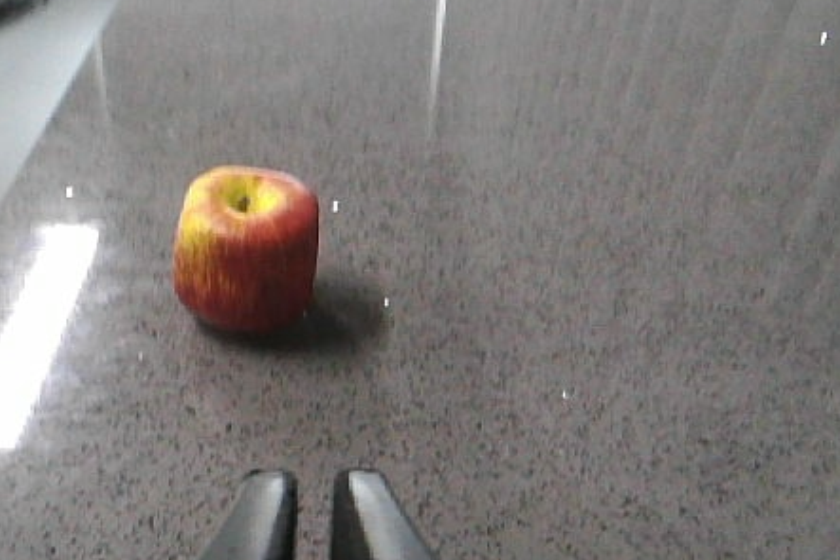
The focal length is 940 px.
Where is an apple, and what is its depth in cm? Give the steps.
Location: (249, 219)
Endpoints: (238, 331), (253, 167)
Apparent size = √((253 − 238)² + (331 − 167)²) = 165 px
True size ≈ 7.6 cm
Distance = focal length × true size ÷ apparent size = 940 × 7.6 ÷ 165 = 43.3 cm
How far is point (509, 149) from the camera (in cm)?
58.8
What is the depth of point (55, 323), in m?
0.44
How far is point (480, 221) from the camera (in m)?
0.52
